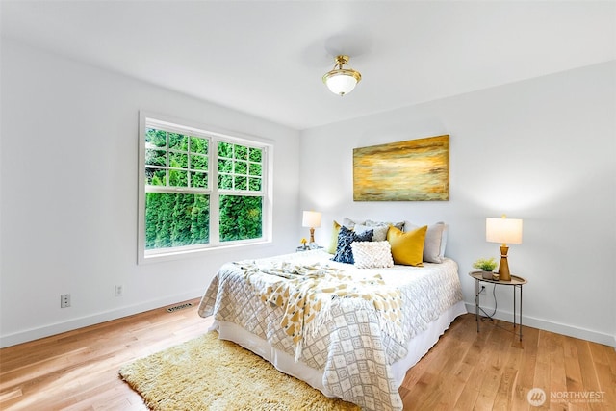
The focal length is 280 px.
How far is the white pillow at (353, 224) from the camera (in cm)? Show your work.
Edges: (342, 221), (362, 227)
Physical size: about 27.8 cm
Size in the image = sqrt((362 - 342)^2 + (227 - 221)^2) = 21 px
Depth = focal length * physical size / size in the image = 280 * 27.8 / 21 = 370.7 cm
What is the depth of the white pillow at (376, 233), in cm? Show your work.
Edges: (353, 230), (387, 231)
Physical size: about 37.6 cm
Size in the image = sqrt((387 - 353)^2 + (231 - 230)^2) = 34 px
Depth = focal length * physical size / size in the image = 280 * 37.6 / 34 = 309.6 cm
